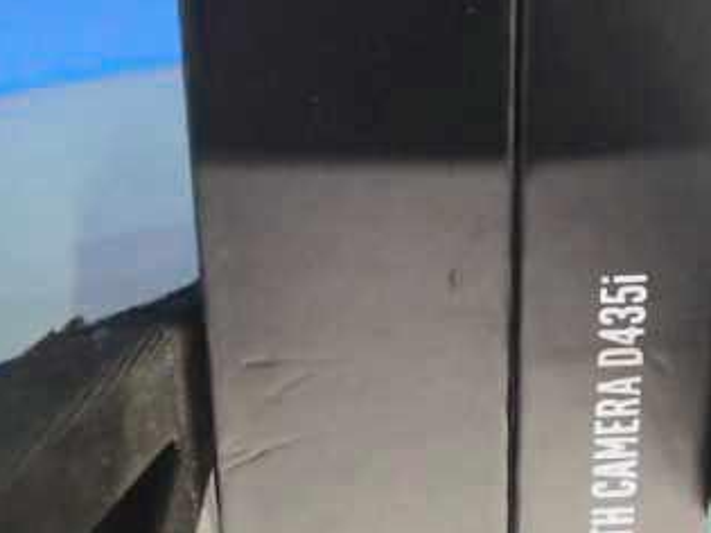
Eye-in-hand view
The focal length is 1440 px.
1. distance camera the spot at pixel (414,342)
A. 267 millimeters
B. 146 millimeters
B
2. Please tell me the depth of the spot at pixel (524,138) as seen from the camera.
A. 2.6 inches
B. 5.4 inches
B
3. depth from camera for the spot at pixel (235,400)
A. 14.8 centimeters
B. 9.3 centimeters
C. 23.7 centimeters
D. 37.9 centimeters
A
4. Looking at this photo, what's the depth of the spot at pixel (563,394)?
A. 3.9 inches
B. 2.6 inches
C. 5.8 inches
C
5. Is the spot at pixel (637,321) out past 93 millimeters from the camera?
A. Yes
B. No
A
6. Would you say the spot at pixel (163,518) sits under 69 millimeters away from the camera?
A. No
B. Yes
A
